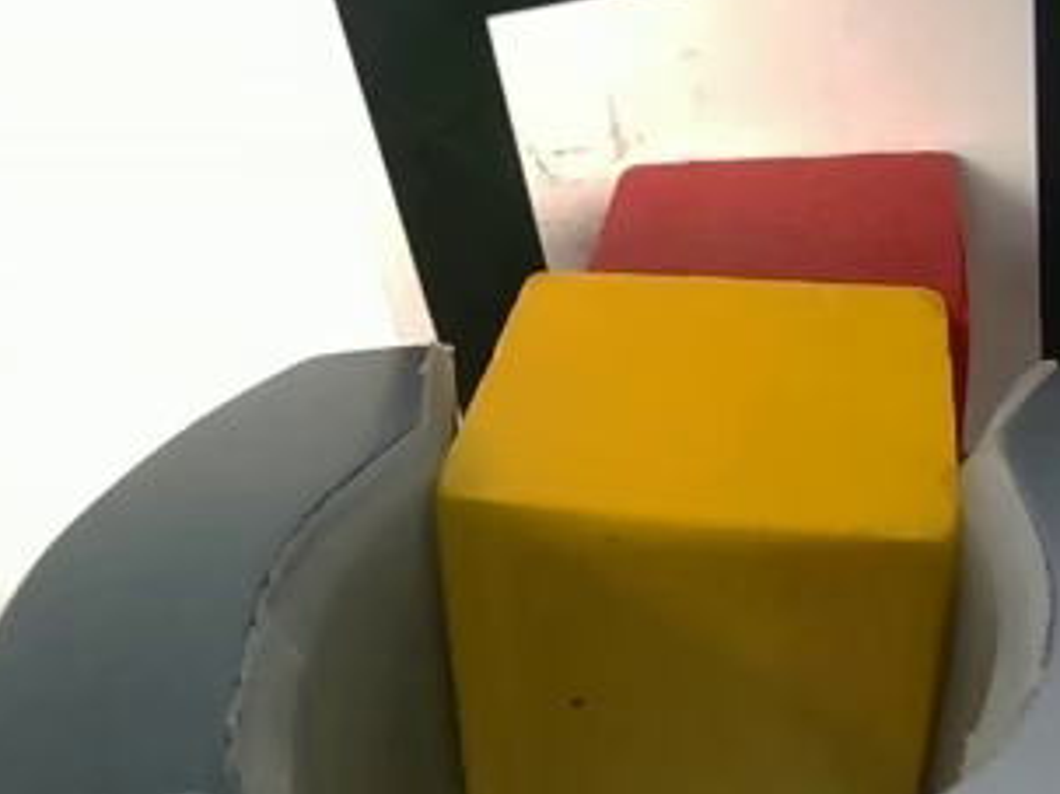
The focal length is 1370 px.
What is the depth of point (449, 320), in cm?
19.1
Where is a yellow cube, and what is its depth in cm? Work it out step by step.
Pixel: (694, 512)
Edges: (442, 562), (949, 585)
Apparent span = sqrt((949 - 442)**2 + (585 - 562)**2) = 508 px
Physical span ~ 3.8 cm
Distance = focal length * physical span / apparent span = 1370 * 3.8 / 508 = 10.2 cm
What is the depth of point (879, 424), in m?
0.107
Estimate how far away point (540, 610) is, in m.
0.108
